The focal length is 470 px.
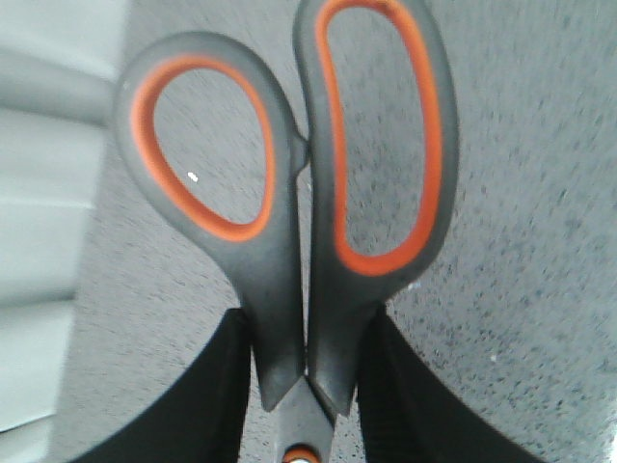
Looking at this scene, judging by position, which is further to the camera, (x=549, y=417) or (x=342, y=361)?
(x=549, y=417)

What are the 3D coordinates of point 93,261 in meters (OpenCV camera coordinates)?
(-0.186, 0.043, 0.413)

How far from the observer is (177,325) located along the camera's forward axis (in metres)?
0.37

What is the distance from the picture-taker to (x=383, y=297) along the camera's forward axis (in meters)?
0.10

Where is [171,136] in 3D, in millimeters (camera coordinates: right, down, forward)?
(-111, -61, 383)

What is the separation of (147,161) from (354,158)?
0.766ft

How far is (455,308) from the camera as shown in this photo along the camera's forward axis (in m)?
0.29

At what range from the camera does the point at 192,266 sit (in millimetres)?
370

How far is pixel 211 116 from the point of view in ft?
1.21

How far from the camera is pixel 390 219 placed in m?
0.31

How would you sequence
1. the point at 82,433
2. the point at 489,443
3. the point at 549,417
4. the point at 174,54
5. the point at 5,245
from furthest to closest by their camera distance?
1. the point at 82,433
2. the point at 5,245
3. the point at 549,417
4. the point at 174,54
5. the point at 489,443

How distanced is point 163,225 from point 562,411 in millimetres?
300

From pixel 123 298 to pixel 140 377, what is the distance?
0.07 metres

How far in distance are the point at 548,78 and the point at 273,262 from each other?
0.793ft

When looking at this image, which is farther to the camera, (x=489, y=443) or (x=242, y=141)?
(x=242, y=141)

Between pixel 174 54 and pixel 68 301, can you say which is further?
pixel 68 301

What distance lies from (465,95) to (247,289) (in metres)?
0.24

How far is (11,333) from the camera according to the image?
0.38 meters

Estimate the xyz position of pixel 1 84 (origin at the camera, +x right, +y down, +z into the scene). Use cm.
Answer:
(-21.8, -9.1, 34.0)

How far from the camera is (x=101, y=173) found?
0.41 metres

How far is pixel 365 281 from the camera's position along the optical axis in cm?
10.0

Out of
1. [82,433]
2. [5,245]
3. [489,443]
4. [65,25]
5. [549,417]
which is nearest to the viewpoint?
[489,443]

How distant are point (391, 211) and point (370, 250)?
0.095 ft
